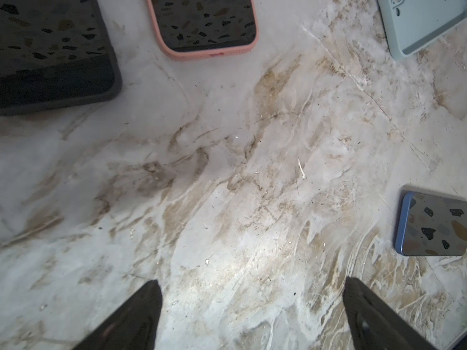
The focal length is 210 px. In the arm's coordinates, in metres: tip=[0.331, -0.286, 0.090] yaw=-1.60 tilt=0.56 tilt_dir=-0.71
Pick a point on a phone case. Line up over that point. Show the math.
Phone case: pixel (180, 56)
Where the gripper would land: (215, 236)
Error right in the picture ~ -0.026 m
Error up in the picture ~ 0.124 m
Picture right, in the arm's axes = (cos(yaw), sin(yaw)) = (cos(-1.60), sin(-1.60)) = (-0.029, -1.000)
Picture up, in the arm's axes = (-sin(yaw), cos(yaw)) = (1.000, -0.029)
Move = error right * picture right + error up * picture up = -0.026 * (-0.029, -1.000) + 0.124 * (1.000, -0.029) = (0.125, 0.022) m
New position = tip + move = (0.331, -0.286) + (0.125, 0.022) = (0.456, -0.264) m
Length of the move = sqrt(0.125**2 + 0.022**2) = 0.127 m
Lined up already (within 0.02 m)? 0.127 >= 0.02, so no
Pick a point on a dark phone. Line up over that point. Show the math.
Dark phone: pixel (38, 57)
Where the gripper would land: (215, 236)
Error right in the picture ~ -0.101 m
Error up in the picture ~ 0.112 m
Picture right, in the arm's axes = (cos(yaw), sin(yaw)) = (cos(-1.60), sin(-1.60)) = (-0.029, -1.000)
Picture up, in the arm's axes = (-sin(yaw), cos(yaw)) = (1.000, -0.029)
Move = error right * picture right + error up * picture up = -0.101 * (-0.029, -1.000) + 0.112 * (1.000, -0.029) = (0.115, 0.098) m
New position = tip + move = (0.331, -0.286) + (0.115, 0.098) = (0.446, -0.188) m
Length of the move = sqrt(0.115**2 + 0.098**2) = 0.151 m
Lined up already (within 0.02 m)? 0.151 >= 0.02, so no
